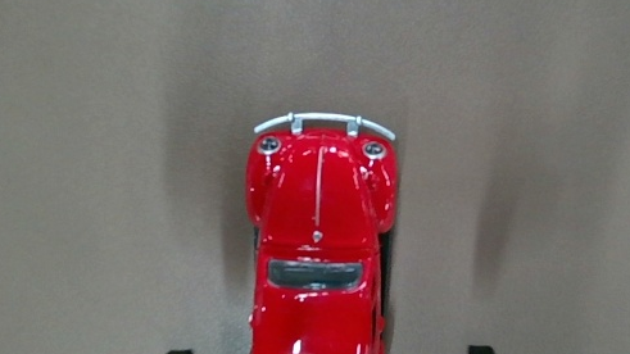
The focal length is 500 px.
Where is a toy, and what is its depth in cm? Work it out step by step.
Position in the image: (322, 184)
Edges: (255, 280), (384, 280)
Span in the image = 384 - 255 = 129 px
Real span: about 3.8 cm
Distance from the camera = focal length * real span / span in the image = 500 * 3.8 / 129 = 14.7 cm
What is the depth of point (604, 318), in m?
0.180
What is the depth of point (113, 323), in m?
0.179
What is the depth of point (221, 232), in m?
0.172
